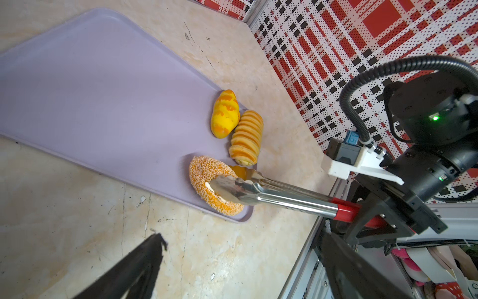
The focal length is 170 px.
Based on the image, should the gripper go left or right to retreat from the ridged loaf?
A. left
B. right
A
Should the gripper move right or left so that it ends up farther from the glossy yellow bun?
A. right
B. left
A
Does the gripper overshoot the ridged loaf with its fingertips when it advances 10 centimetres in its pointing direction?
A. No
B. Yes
A
